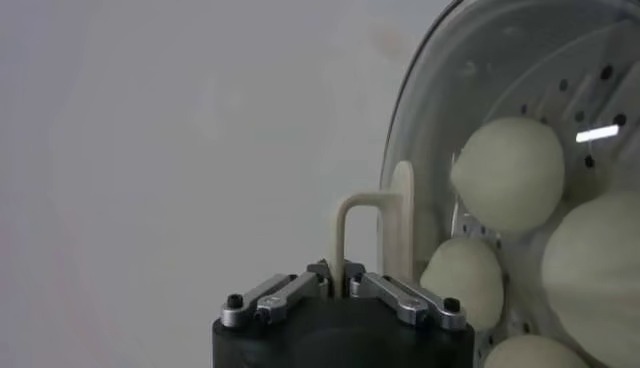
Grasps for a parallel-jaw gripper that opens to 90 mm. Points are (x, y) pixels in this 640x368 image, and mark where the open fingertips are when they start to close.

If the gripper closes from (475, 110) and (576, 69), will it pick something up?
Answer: No

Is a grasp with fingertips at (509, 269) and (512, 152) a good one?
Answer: No

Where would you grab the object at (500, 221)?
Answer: [[498, 115], [524, 239]]

